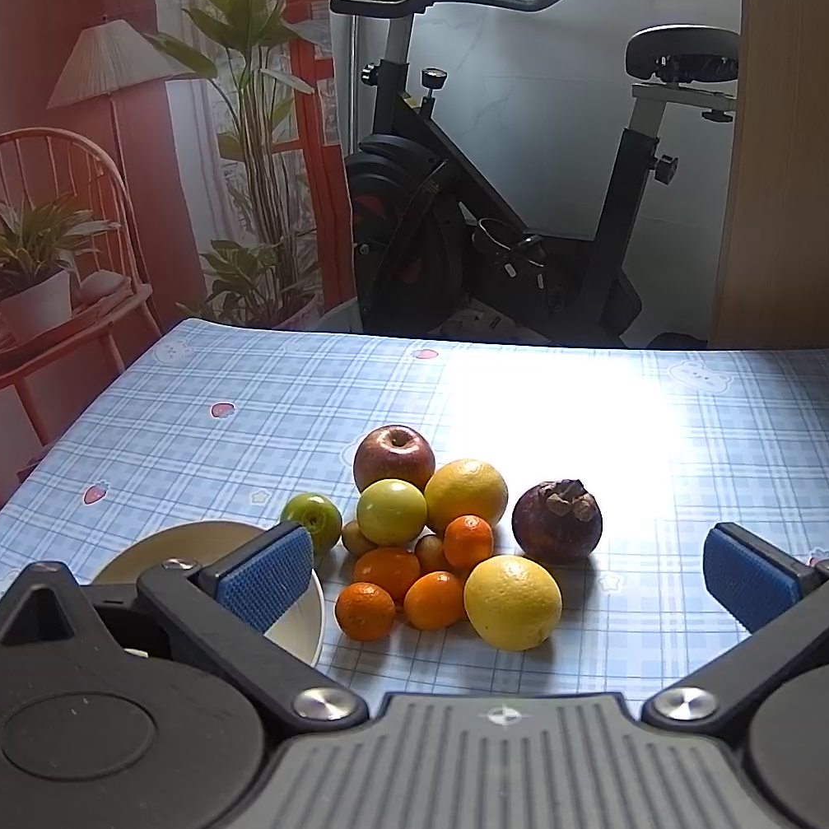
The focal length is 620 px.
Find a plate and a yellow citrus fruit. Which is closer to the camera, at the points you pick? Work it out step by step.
Plate: pixel (204, 540), depth ≈ 41.6 cm
Yellow citrus fruit: pixel (510, 596), depth ≈ 34.0 cm
Compare the depths: 34.0 < 41.6
Answer: yellow citrus fruit
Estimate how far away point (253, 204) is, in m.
1.12
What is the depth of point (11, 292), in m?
0.74
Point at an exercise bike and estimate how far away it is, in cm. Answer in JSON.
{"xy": [437, 235], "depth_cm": 135.3}
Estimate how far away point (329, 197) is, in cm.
126.5
